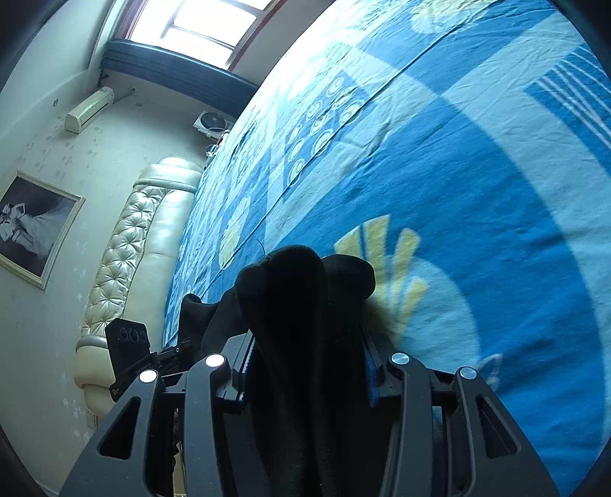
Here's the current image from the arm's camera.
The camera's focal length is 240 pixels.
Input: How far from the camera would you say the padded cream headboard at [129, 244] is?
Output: about 1189mm
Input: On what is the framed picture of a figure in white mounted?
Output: On the wall
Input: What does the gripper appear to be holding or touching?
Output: A piece of black fabric
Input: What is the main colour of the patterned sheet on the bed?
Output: Blue
